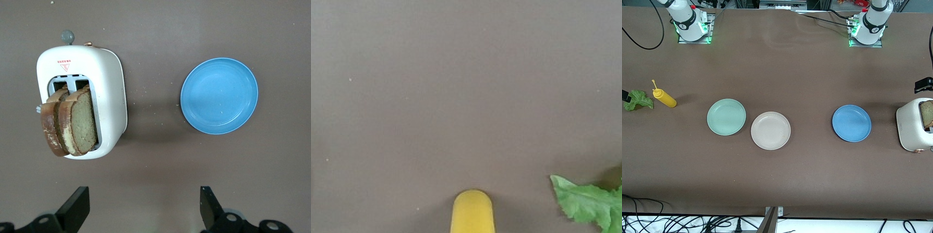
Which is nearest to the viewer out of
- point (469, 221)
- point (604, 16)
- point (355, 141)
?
point (469, 221)

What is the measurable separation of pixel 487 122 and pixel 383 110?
12.2 cm

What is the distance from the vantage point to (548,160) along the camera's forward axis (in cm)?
50.5

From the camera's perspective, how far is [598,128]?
0.50m

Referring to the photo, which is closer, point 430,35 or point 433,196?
point 430,35

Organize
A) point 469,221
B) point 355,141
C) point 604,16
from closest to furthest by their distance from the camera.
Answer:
point 469,221, point 604,16, point 355,141

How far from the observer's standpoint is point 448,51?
0.48m

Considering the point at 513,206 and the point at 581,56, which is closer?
the point at 581,56

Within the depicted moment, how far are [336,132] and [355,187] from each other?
73 mm

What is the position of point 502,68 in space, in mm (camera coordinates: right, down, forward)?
(41, -55, 484)

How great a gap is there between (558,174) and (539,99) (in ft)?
0.31

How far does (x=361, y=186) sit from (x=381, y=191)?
0.03 metres

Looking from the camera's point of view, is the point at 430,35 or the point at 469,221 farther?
the point at 430,35

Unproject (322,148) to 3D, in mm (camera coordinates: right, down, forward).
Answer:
(-174, 39, 505)

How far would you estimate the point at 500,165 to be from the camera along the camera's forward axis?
507 mm

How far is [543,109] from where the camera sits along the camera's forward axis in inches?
19.42

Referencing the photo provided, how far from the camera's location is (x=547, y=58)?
0.48 m

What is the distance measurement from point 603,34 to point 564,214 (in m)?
0.22

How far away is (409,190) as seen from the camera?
1.688ft

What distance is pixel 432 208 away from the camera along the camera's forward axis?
519mm

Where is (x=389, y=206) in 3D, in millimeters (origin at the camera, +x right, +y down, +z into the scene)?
(-94, 111, 519)

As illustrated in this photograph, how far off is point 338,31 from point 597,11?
29.1cm

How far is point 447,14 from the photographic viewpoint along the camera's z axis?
47.3cm
